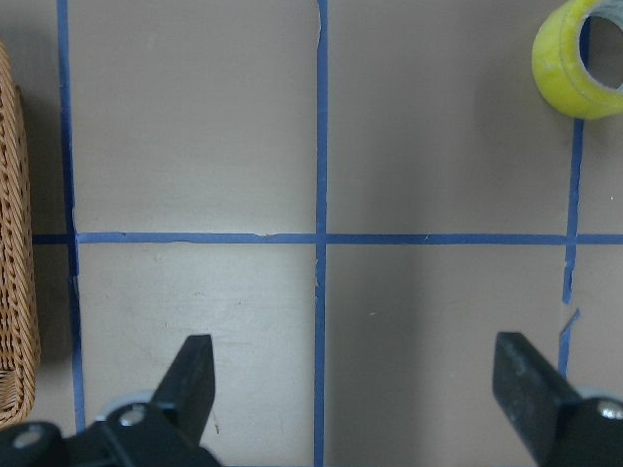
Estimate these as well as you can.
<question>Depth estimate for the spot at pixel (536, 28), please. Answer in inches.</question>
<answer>16.7in.</answer>
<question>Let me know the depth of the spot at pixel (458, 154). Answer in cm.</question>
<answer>43.8cm.</answer>
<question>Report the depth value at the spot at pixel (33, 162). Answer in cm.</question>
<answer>44.7cm.</answer>
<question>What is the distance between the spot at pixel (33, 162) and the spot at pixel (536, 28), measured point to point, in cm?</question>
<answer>48.4cm.</answer>
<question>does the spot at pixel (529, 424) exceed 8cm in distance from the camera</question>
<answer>Yes.</answer>
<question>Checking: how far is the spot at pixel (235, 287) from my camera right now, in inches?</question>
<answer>18.0in.</answer>
